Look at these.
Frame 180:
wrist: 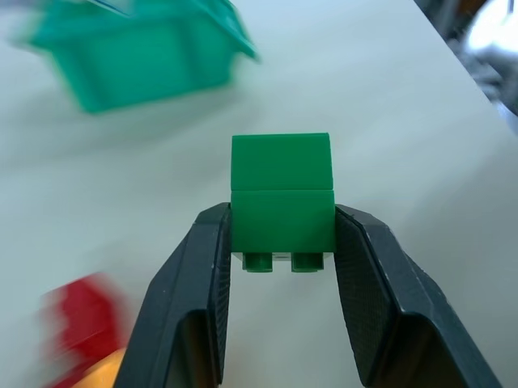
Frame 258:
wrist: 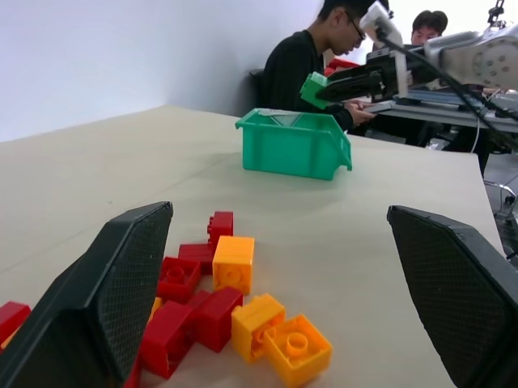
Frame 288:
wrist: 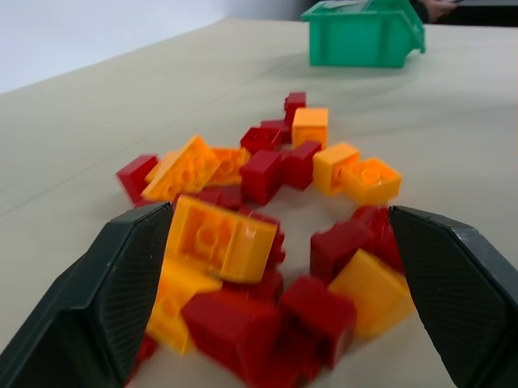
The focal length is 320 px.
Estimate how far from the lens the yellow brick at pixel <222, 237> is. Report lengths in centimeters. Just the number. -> 15.9
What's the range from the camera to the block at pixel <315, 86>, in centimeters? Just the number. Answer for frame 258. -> 43.9
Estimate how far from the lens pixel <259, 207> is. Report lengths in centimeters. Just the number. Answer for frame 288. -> 23.4
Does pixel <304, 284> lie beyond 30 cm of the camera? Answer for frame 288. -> No.
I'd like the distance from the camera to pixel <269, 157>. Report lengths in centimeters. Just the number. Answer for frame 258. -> 46.7
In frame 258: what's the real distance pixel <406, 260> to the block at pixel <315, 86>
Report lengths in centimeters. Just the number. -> 38.7
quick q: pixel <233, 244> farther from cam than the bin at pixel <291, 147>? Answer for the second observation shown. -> No.
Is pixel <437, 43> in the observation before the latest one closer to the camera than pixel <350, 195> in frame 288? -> No.
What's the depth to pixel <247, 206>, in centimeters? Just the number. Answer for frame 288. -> 23.3
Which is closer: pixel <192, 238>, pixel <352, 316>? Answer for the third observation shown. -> pixel <352, 316>
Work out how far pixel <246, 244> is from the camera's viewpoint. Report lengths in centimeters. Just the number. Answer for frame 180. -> 9.2
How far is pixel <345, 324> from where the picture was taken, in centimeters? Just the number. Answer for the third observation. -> 12.7
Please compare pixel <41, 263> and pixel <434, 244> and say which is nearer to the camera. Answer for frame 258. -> pixel <434, 244>
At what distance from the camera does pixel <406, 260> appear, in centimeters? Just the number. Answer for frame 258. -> 9.3
